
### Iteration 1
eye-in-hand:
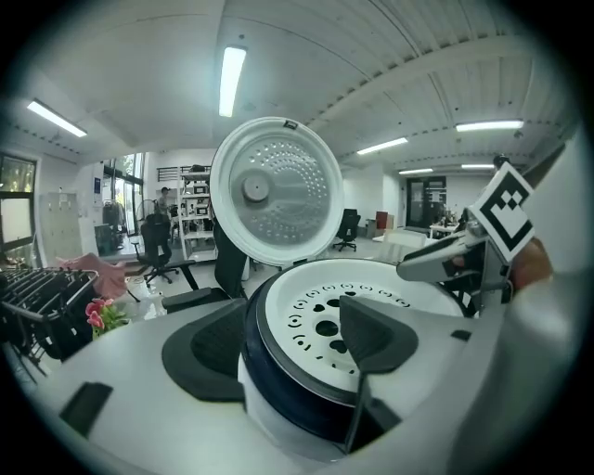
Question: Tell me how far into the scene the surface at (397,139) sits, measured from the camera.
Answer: Roughly 2.12 meters from the viewpoint.

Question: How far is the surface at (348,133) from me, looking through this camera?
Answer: About 2.77 meters.

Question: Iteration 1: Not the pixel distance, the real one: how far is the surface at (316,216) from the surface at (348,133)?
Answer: Best guess: 3.62 meters.


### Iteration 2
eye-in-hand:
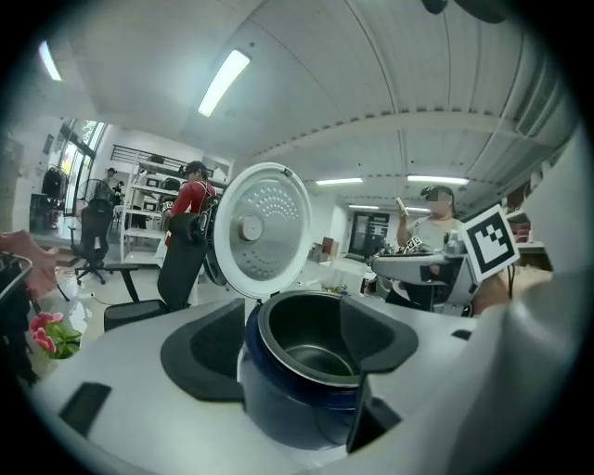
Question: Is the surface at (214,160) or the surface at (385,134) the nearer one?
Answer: The surface at (385,134) sits closer.

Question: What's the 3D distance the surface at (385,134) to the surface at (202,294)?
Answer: My estimate is 3.76 meters.

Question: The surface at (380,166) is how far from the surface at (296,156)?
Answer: Roughly 2.03 meters.

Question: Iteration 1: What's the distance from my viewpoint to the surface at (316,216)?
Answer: It's 0.29 meters away.

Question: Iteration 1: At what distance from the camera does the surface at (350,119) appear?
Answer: Around 2.21 meters.

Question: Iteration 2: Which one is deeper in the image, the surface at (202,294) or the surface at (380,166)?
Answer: My answer is the surface at (380,166).

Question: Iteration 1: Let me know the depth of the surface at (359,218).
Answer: About 3.25 meters from the camera.

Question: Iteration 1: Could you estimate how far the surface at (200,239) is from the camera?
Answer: Roughly 3.01 meters from the viewpoint.

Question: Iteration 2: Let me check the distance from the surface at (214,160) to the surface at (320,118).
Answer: ~2.90 meters

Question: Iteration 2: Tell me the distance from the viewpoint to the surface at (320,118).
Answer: Roughly 1.81 meters.

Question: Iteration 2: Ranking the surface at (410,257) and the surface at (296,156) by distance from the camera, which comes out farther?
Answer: The surface at (296,156) is deeper.

